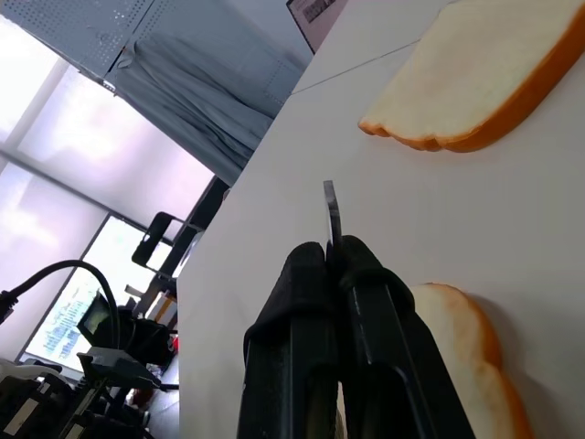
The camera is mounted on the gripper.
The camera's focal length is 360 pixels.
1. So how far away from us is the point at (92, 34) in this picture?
115.5 cm.
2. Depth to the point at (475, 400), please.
10.7 cm.
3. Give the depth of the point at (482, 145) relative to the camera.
17.3 cm.
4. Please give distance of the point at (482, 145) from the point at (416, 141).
3.9 cm.
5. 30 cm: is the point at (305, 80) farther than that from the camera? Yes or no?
Yes.
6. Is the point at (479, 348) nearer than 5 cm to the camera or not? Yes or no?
No.
